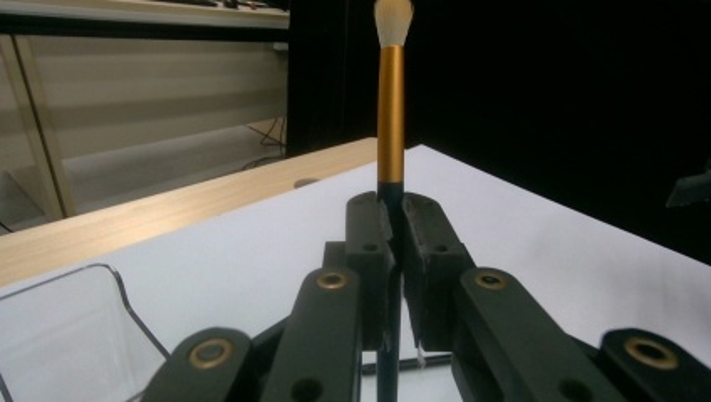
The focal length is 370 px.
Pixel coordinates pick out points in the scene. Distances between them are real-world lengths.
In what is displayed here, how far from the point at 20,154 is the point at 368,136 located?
120.9cm

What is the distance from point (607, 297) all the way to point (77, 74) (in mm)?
1482

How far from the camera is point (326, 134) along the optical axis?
1593 mm

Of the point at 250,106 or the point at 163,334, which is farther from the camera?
the point at 250,106

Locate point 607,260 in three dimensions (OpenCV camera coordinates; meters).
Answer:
(0.293, 0.069, 0.420)

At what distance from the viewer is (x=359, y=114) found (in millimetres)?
1564

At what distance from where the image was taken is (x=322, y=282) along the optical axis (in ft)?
0.223

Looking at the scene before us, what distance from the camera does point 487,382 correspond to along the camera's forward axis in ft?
0.211

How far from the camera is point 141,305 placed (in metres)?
0.263

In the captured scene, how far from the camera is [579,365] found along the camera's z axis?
0.159ft

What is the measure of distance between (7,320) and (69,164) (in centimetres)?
180.3

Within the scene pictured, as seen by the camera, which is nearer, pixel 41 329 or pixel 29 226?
pixel 41 329

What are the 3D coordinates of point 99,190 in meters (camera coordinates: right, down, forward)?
(-1.071, -0.045, 1.508)

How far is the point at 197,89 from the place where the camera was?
1514 mm

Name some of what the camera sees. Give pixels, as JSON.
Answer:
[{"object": "gold-ferruled brush", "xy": [389, 118]}]

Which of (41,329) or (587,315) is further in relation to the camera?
(587,315)

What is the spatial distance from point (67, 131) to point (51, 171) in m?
0.148

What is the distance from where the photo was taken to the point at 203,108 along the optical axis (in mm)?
1573
